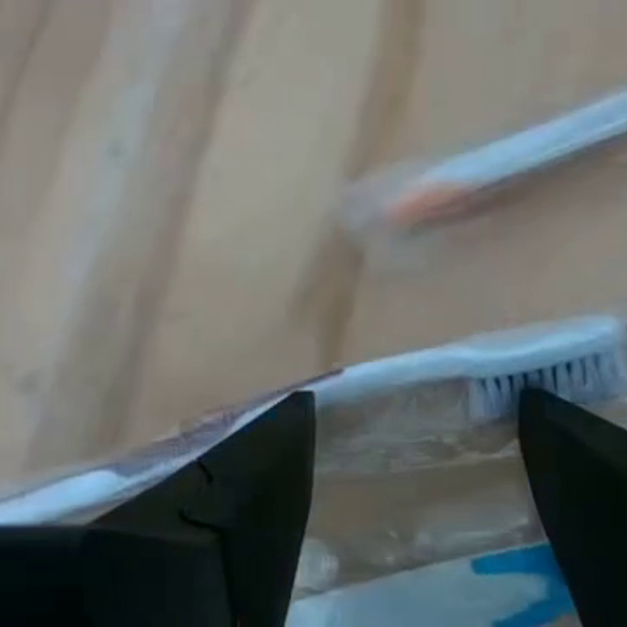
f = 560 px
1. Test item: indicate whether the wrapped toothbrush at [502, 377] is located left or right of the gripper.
Right.
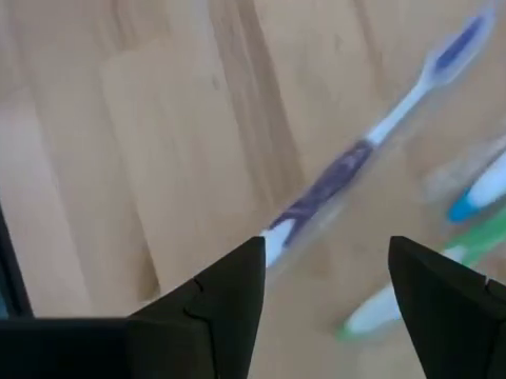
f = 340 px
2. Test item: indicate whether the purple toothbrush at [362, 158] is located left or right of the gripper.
Right.
